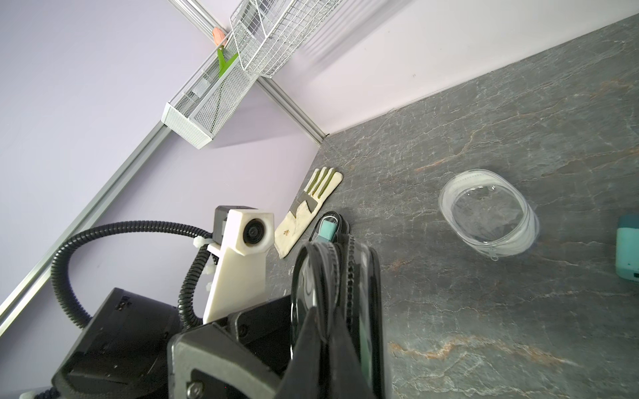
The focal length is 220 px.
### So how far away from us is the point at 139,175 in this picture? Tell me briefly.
The z-distance from the camera to the point at 139,175 is 53 centimetres.

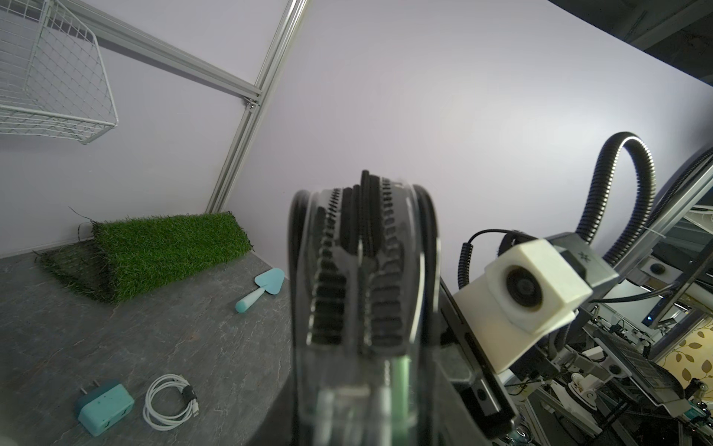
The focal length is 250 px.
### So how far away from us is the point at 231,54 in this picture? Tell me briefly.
The z-distance from the camera to the point at 231,54 is 60 centimetres.

